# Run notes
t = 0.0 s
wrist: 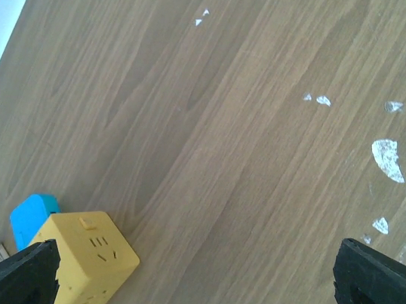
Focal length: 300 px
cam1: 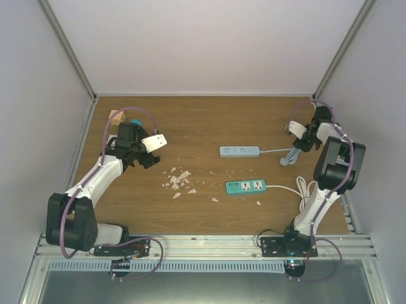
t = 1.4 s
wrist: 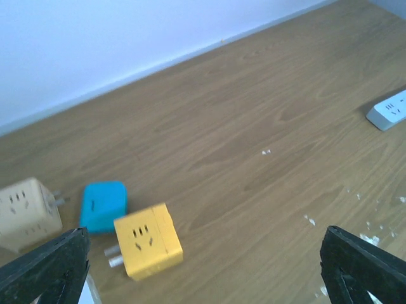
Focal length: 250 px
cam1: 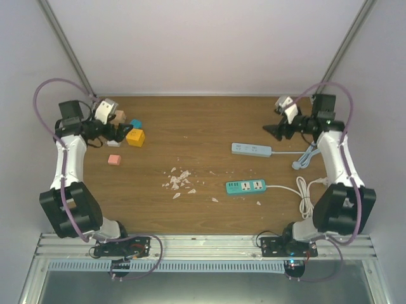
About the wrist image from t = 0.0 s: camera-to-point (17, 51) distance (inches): 14
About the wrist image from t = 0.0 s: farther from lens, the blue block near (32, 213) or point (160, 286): blue block near (32, 213)
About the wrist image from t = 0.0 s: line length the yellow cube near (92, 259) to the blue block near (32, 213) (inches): 5
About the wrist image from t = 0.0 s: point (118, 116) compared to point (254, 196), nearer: point (254, 196)
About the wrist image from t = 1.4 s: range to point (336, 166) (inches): 16
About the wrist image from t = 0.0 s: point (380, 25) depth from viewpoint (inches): 8
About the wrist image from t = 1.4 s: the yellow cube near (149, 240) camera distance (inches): 10
